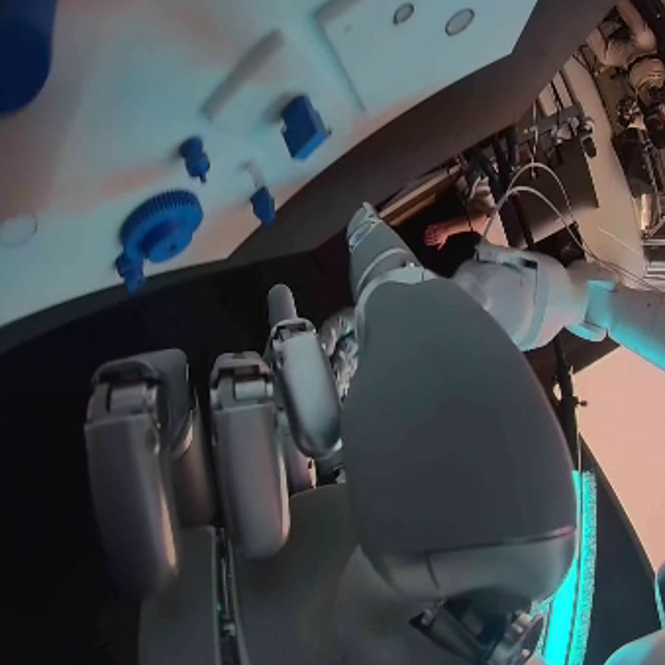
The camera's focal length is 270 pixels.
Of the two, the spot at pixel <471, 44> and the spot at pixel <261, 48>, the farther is the spot at pixel <471, 44>.
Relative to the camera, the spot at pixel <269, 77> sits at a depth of 4 inches.
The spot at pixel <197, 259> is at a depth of 12 inches.
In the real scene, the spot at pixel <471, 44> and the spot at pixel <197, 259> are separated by 13 inches, point to point.
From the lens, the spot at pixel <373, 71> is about 6 inches away.
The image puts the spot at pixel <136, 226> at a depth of 6 inches.
